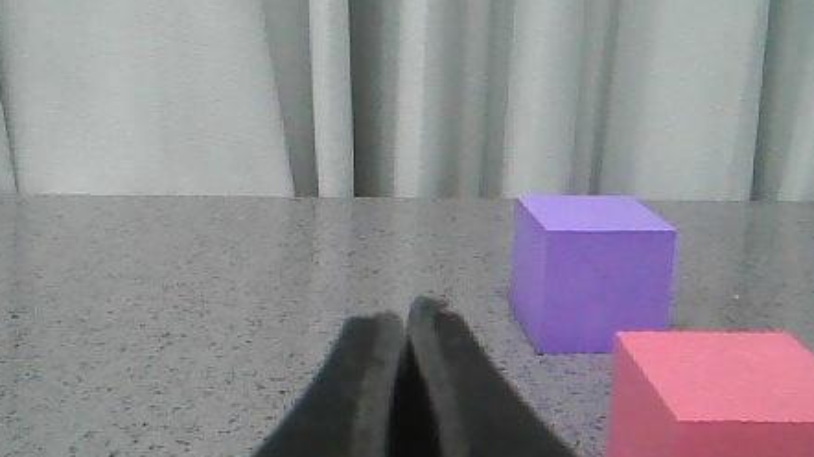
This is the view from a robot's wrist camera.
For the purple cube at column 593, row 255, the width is 7.9 cm.
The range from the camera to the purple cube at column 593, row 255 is 40.9 cm.
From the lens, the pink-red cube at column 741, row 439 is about 24.5 cm away.
